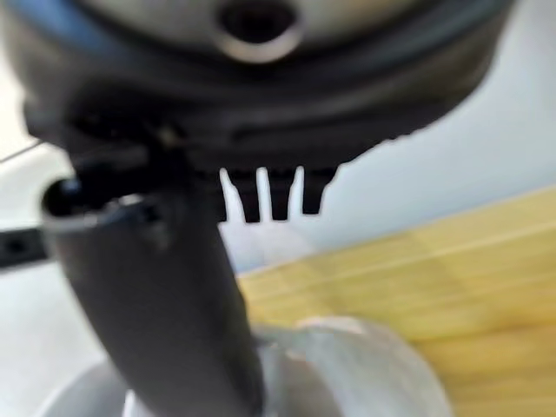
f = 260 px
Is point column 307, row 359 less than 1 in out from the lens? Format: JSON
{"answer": false}

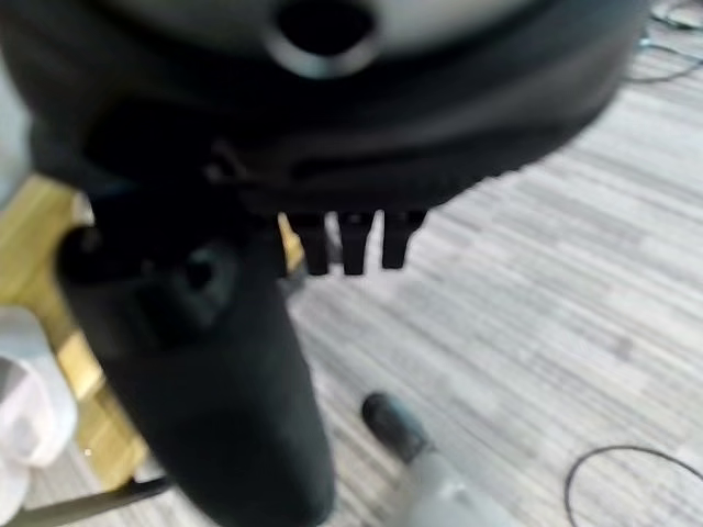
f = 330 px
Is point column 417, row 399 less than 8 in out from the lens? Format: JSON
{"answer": false}

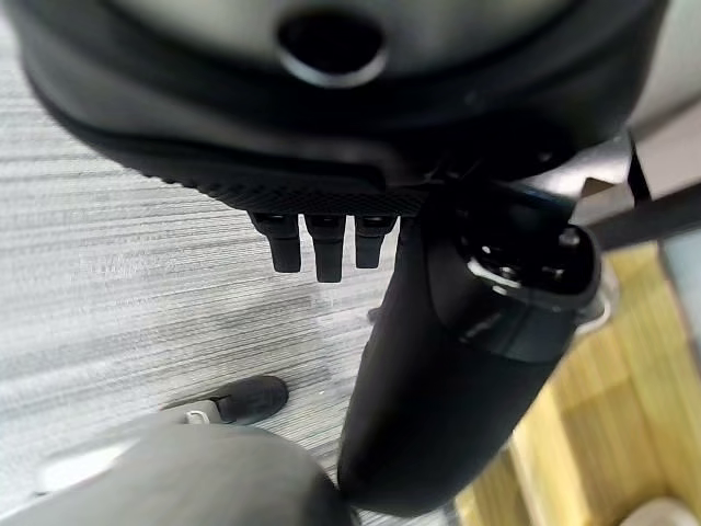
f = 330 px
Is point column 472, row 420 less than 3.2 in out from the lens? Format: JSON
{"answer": true}

